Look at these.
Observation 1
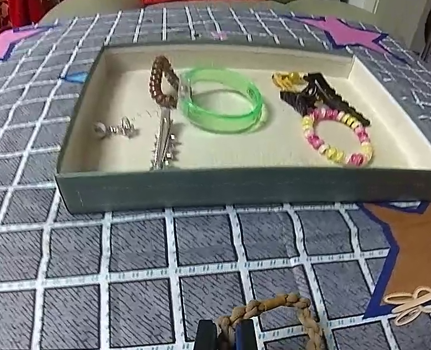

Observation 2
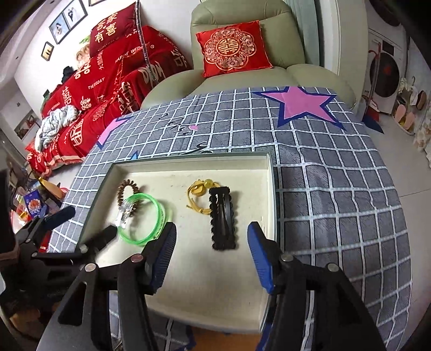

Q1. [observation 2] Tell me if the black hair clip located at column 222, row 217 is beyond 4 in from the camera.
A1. Yes

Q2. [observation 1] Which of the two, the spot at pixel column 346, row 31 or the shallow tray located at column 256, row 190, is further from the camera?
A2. The spot at pixel column 346, row 31

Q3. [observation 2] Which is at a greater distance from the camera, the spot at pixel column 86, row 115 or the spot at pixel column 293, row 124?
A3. The spot at pixel column 86, row 115

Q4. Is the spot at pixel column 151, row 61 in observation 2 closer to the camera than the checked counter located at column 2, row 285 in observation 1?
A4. No

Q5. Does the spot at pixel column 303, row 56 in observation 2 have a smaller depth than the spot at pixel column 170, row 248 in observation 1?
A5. No

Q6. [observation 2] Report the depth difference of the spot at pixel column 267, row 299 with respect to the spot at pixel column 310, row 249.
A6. Approximately -1.5 in

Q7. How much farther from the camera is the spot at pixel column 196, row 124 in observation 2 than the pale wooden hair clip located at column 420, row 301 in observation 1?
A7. 6.5 in

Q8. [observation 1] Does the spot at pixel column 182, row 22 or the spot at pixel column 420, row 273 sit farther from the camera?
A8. The spot at pixel column 182, row 22

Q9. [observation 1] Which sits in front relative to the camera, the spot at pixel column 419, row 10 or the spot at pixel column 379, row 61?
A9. The spot at pixel column 379, row 61

